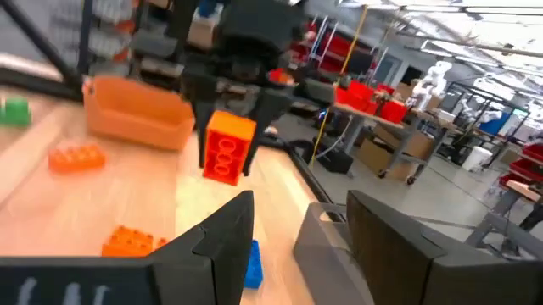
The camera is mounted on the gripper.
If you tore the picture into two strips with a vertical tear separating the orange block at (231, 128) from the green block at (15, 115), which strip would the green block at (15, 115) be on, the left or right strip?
Left.
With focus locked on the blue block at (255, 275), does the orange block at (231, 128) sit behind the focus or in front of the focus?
In front of the focus.
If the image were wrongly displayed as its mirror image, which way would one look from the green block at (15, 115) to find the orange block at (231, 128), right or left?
Left.
